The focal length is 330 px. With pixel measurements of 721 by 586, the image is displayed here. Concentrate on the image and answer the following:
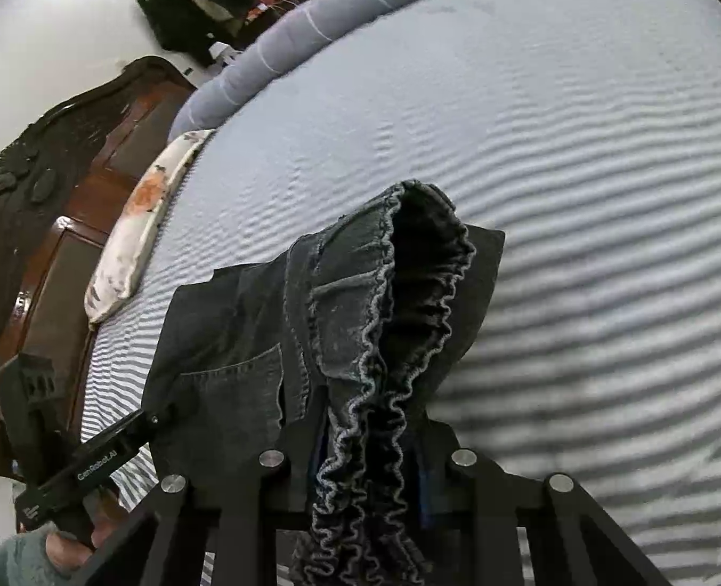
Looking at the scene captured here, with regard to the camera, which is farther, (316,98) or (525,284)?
(316,98)

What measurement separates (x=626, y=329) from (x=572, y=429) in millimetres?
63

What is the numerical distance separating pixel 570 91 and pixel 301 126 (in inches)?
16.17

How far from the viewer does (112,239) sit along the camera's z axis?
28.00 inches

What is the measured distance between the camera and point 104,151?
104.0cm

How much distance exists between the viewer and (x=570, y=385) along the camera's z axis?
0.470ft

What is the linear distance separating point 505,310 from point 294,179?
32.3 centimetres

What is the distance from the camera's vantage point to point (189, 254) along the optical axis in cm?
52.3

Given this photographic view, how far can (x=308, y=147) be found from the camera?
16.90 inches

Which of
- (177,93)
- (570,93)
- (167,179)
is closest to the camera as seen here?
(570,93)

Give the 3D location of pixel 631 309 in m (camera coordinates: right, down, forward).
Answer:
(0.151, 0.007, 0.135)

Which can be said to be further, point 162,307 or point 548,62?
point 162,307

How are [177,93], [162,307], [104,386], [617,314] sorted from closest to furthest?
[617,314] → [162,307] → [104,386] → [177,93]

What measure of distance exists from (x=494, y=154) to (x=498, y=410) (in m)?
0.20

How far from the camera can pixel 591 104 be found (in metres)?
0.20

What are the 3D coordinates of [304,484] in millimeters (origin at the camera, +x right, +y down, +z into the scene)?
(-14, 46, 68)

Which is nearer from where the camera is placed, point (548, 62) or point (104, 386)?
point (548, 62)

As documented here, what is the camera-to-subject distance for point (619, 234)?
15.4cm

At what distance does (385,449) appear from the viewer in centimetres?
8.0

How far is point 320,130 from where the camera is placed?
434 mm

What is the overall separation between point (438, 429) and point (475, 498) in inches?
1.14

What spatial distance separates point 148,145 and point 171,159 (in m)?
0.63

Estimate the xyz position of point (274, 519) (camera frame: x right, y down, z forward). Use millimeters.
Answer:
(-20, 52, 61)
